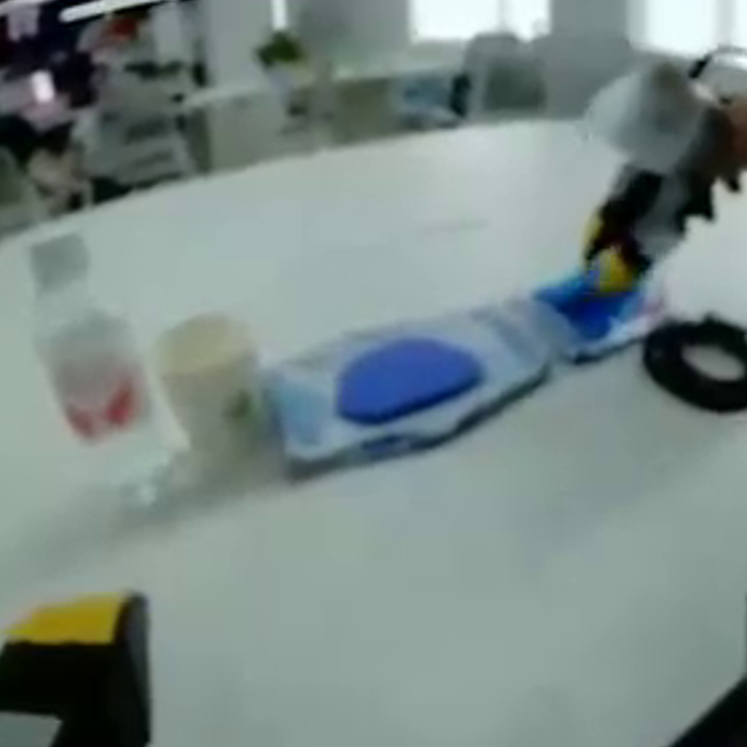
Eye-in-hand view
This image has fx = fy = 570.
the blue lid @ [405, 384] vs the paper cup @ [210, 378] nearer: The paper cup.
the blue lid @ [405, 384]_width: 4.1 inches.
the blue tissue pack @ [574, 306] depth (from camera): 18.6 inches.
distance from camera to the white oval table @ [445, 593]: 10.7 inches.
